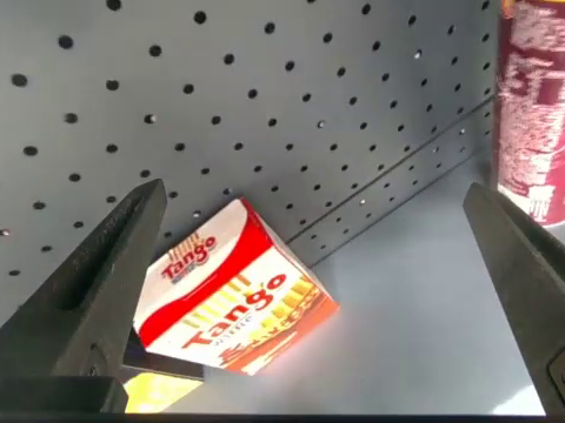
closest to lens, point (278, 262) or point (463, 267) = Point (278, 262)
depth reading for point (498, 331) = 275 millimeters
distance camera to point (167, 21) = 168 millimeters
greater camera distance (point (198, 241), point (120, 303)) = Point (198, 241)
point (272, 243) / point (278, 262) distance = 15 millimeters
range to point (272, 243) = 231 millimeters
